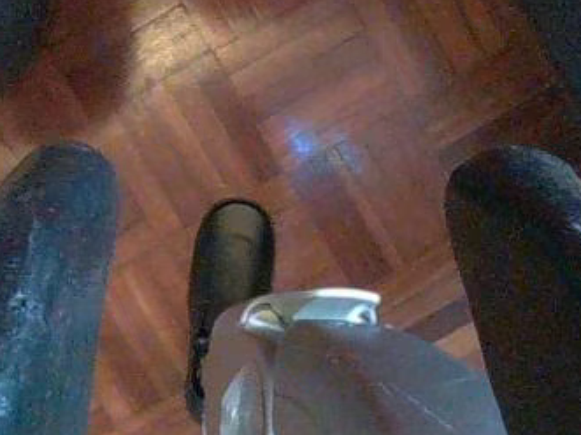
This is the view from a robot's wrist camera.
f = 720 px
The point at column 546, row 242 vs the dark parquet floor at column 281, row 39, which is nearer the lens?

The point at column 546, row 242

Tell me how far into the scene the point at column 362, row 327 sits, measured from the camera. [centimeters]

27.2 centimeters

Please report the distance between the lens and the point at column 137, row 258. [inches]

25.1 inches

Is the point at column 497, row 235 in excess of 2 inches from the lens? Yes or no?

Yes

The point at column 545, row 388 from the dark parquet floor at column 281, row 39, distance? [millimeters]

562 millimeters

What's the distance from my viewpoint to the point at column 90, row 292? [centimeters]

8.2 centimeters

